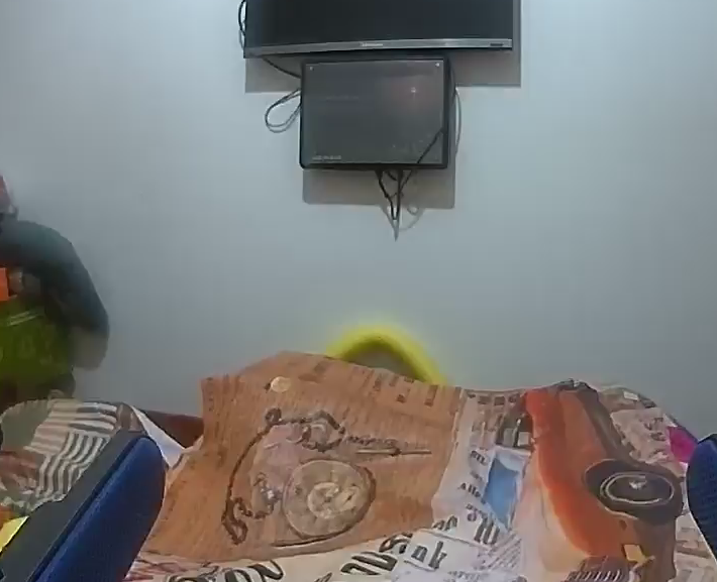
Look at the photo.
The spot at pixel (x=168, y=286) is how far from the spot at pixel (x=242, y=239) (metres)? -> ~0.30 m
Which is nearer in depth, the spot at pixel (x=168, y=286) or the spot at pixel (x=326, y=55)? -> That would be the spot at pixel (x=326, y=55).
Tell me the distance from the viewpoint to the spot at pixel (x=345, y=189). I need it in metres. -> It's 1.68 m away.
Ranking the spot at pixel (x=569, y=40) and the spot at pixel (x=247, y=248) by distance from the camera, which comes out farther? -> The spot at pixel (x=247, y=248) is further.
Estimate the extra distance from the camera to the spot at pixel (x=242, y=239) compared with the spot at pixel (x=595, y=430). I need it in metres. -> Estimated 0.87 m.
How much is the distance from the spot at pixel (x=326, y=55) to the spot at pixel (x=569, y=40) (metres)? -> Best guess: 0.65 m.
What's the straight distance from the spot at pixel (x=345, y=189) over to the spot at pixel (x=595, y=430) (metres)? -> Estimated: 1.01 m.
